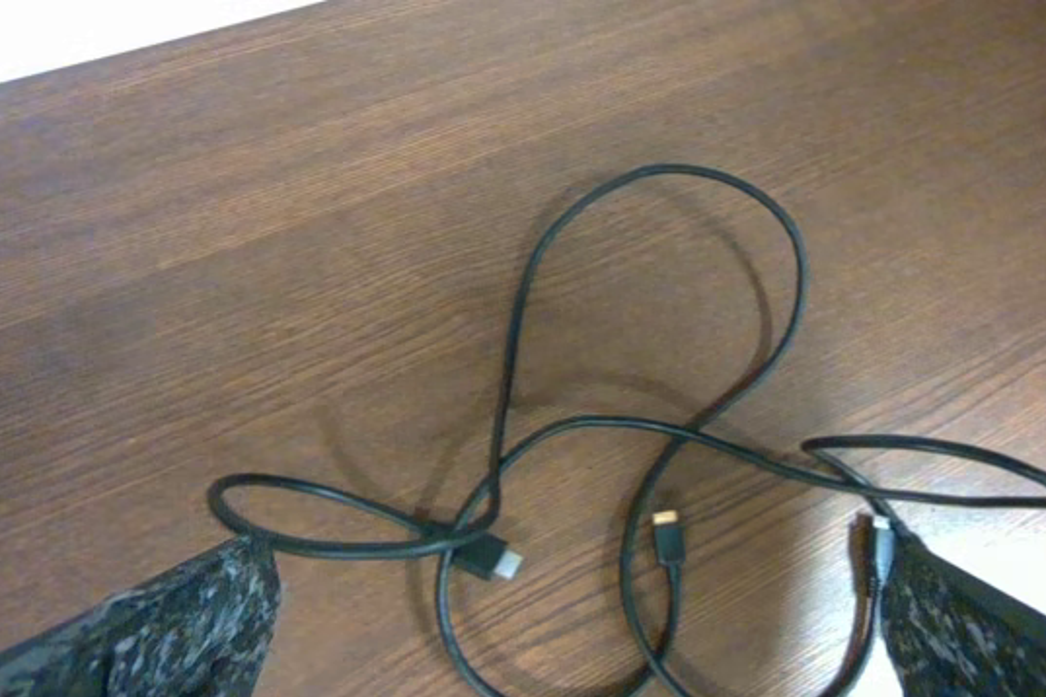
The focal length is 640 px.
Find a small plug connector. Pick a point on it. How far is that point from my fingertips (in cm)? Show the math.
Where the fingertips would meet: pixel (587, 575), depth ≈ 9.5 cm
Small plug connector: pixel (667, 528), depth ≈ 33.1 cm
Forward = object depth − fingertip depth = 33.1 − 9.5 = 23.6 cm
Right of the fingertips ≈ 3.9 cm
Down from the fingertips ≈ 5.9 cm
Total distance = √(forward² + right² + down²) = √(23.6² + 3.9² + 5.9²) = 24.6 cm
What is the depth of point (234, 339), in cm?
33.8
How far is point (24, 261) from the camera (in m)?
0.334
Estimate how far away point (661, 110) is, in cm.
42.4
